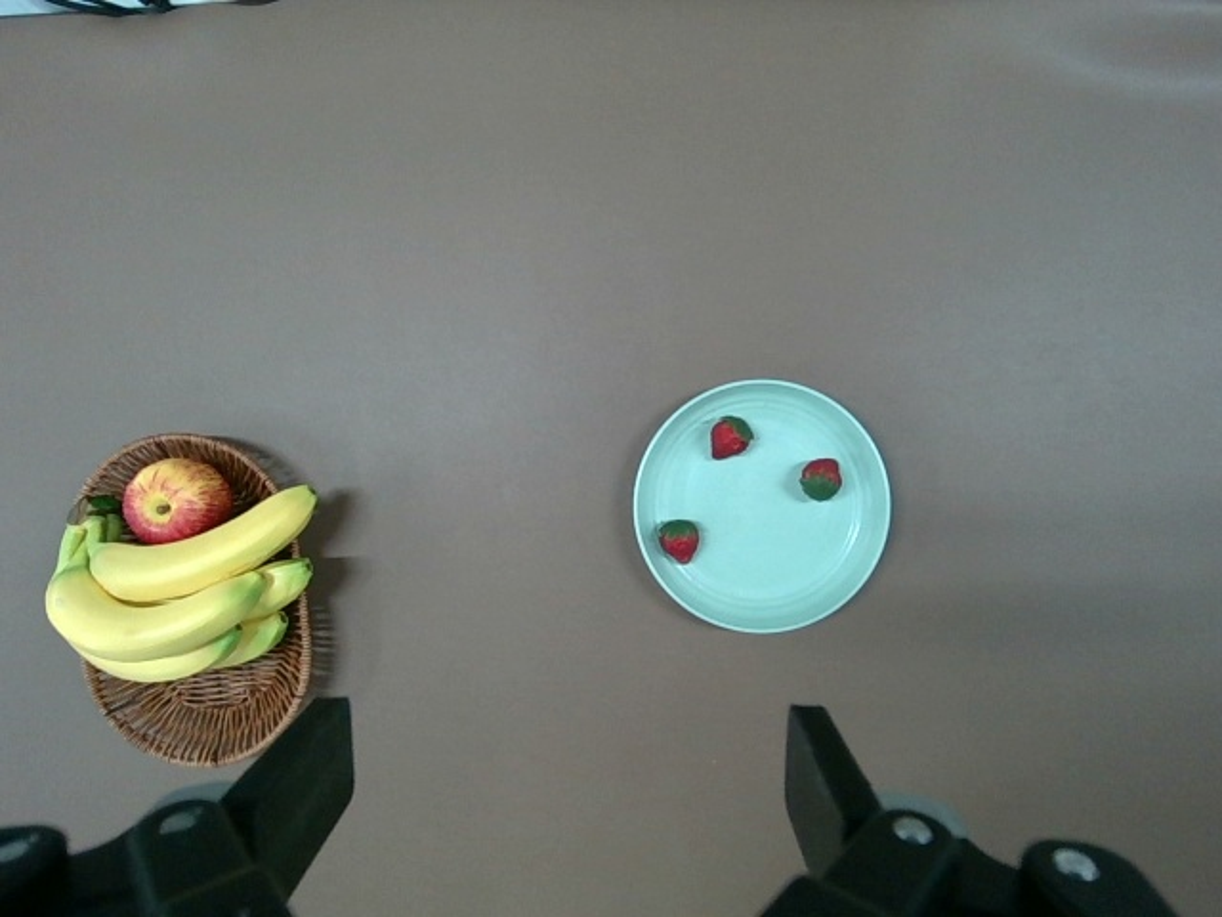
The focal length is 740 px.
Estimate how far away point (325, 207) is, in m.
0.625
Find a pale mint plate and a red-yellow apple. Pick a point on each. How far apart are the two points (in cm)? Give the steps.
Pale mint plate: at (783, 558), depth: about 59.8 cm
Red-yellow apple: at (176, 497), depth: about 57.1 cm
Difference across the image: about 48.0 cm
Depth difference = 59.8 - 57.1 = 2.7 cm
Total distance = sqrt(difference across the image^2 + depth difference^2) = sqrt(48.0^2 + 2.7^2) = 48.1 cm
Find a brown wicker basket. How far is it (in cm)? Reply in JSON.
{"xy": [218, 717], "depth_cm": 63.7}
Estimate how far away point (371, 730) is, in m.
0.636
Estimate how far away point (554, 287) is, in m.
0.612
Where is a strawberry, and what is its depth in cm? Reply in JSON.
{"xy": [732, 434], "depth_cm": 57.0}
